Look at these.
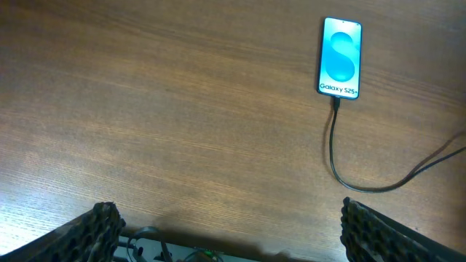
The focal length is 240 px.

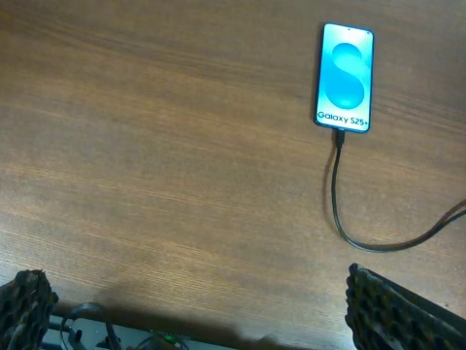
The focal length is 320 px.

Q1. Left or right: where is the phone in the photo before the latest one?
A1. right

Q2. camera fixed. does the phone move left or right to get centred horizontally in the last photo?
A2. left

